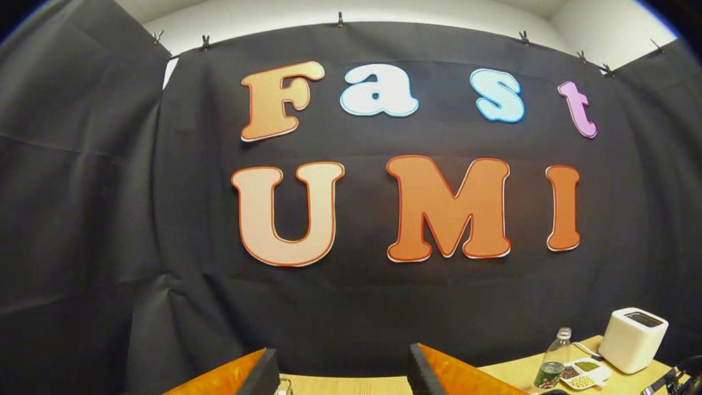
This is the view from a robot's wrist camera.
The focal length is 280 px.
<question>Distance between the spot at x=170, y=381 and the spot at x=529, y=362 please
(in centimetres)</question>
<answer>Around 104 centimetres</answer>
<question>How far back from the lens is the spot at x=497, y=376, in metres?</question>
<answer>Around 0.50 metres</answer>
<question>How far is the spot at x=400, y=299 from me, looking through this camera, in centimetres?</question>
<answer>Around 66 centimetres</answer>
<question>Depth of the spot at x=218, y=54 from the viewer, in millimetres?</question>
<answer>Around 764 millimetres</answer>
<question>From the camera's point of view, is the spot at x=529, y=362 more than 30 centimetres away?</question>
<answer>Yep</answer>
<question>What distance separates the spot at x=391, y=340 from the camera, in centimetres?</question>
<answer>Around 64 centimetres</answer>
